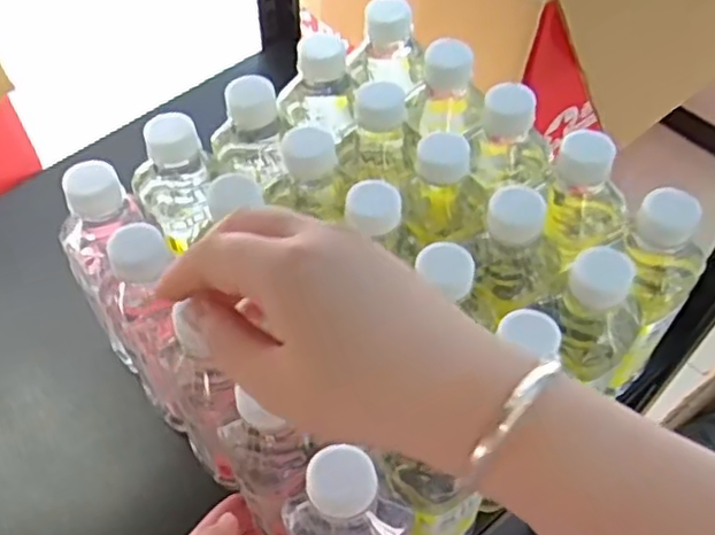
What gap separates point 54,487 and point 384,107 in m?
0.335

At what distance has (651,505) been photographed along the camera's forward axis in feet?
0.761

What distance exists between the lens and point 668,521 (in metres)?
0.231

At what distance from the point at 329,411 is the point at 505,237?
0.226 metres

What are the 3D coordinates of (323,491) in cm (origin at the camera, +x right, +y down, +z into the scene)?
(-1.6, 10.2, 32.1)

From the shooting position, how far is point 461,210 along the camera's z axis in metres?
0.507

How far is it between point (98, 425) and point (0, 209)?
233 mm

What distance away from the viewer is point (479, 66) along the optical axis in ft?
3.794

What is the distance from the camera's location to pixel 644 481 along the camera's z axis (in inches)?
9.25

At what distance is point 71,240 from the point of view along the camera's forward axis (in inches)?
18.00

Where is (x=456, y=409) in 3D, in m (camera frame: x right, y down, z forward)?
(0.031, 0.046, 0.230)

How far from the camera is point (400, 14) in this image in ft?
1.725

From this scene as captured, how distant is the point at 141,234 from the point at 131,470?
0.596 feet

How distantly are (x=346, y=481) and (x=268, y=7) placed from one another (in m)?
0.556

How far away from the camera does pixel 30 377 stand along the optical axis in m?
0.536

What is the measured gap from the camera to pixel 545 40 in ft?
3.892

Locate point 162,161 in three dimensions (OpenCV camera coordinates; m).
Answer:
(-0.119, -0.061, 0.461)
